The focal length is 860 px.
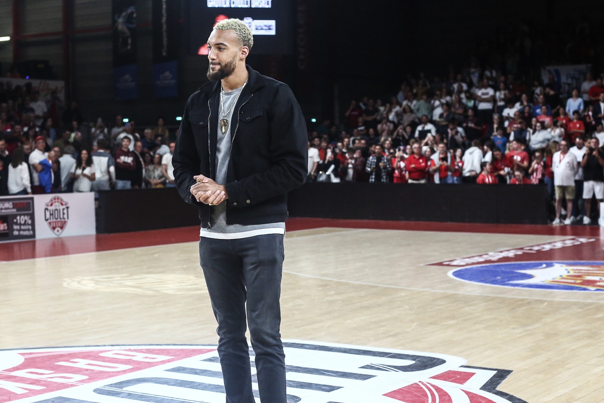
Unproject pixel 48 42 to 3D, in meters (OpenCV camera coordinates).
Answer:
(-8.70, -5.46, 29.37)

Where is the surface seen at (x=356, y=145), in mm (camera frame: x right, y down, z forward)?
(1448, -1472, 22957)

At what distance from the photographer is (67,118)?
82.5 feet

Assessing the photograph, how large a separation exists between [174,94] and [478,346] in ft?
65.6

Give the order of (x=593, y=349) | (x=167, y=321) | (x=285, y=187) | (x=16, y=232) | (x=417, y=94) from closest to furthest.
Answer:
(x=285, y=187) < (x=593, y=349) < (x=167, y=321) < (x=16, y=232) < (x=417, y=94)

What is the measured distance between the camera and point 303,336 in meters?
7.36

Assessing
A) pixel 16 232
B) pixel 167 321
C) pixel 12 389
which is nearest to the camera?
pixel 12 389

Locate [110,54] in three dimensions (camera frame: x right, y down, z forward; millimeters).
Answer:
(-6292, -4825, 28217)

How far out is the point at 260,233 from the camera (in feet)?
12.6

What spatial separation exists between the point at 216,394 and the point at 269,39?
1543cm

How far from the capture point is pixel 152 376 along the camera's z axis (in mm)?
5892

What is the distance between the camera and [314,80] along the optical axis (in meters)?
26.6

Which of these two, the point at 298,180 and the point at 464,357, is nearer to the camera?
the point at 298,180

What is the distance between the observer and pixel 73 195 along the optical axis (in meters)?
17.9

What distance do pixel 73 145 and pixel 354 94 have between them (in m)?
10.8

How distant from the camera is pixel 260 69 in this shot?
82.9 ft

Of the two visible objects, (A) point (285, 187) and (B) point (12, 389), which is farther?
(B) point (12, 389)

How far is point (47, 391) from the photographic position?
18.1 feet

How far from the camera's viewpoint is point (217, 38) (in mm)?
3878

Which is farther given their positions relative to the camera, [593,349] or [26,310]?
[26,310]

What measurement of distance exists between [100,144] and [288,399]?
1419 cm

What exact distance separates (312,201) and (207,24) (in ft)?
18.7

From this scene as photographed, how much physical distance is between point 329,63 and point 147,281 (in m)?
17.2
